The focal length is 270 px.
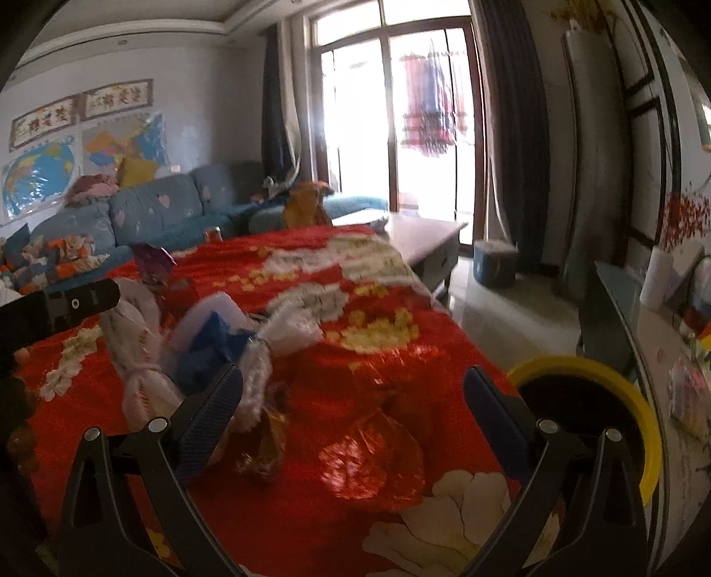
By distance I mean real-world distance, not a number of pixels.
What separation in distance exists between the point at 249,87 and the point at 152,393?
3792mm

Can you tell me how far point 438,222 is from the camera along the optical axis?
150.3cm

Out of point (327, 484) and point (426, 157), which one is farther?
point (426, 157)

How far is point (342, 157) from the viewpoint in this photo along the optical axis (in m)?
2.539

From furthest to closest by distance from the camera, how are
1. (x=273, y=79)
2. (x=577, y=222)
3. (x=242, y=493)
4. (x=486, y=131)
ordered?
(x=273, y=79) → (x=486, y=131) → (x=577, y=222) → (x=242, y=493)

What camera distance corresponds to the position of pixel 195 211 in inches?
90.25

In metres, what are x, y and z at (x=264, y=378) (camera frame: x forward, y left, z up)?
(0.182, 0.064, -0.062)

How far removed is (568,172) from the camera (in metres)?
1.278

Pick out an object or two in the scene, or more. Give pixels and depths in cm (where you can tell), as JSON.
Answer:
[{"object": "creased red foil wrapper", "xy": [368, 453], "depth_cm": 12.5}, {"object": "yellow-rimmed bin", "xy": [590, 368]}]

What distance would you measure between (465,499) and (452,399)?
0.089 metres

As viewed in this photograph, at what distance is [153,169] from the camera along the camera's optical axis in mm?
2032

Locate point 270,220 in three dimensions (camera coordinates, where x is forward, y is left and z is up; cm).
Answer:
(186.6, 59.4, 51.9)

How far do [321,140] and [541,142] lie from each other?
207.3cm

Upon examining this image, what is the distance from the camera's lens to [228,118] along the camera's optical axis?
2.585 meters

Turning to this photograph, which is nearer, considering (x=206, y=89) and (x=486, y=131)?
(x=486, y=131)

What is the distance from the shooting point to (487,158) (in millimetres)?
1764

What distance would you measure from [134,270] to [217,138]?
2.856 metres

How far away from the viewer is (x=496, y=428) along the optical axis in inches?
2.98
